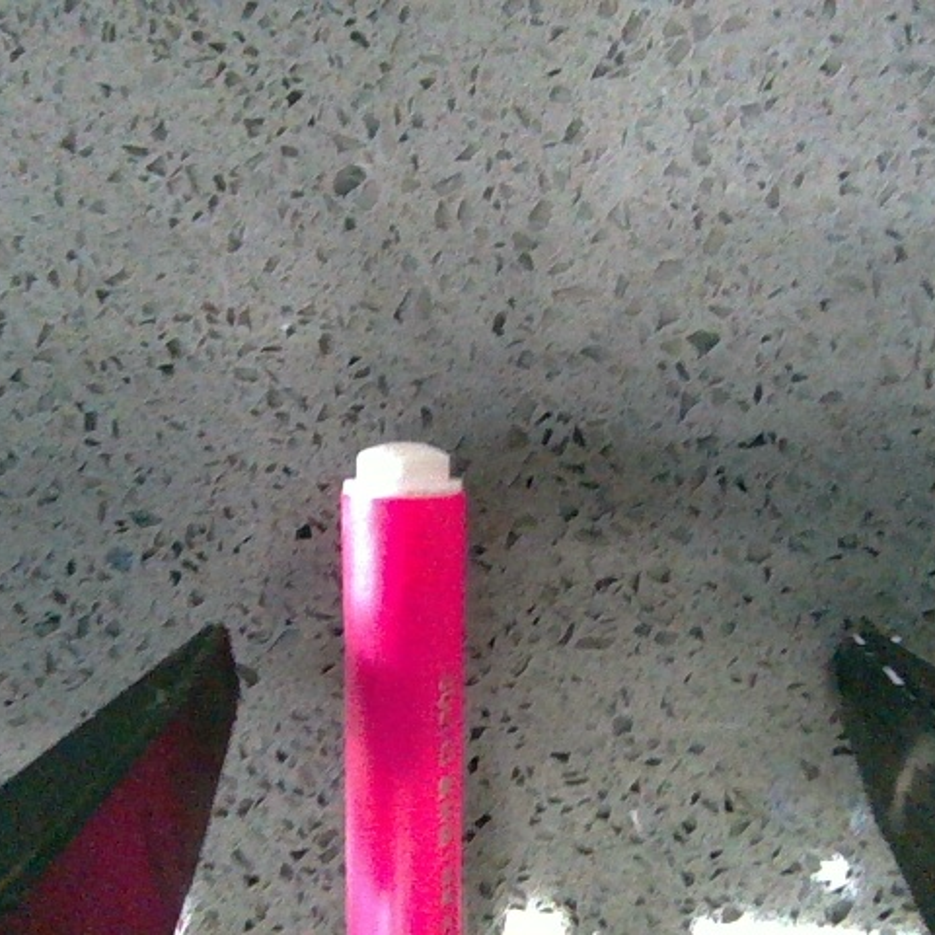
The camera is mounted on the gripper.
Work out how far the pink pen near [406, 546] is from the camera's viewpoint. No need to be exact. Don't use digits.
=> four inches
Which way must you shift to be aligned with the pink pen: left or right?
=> left
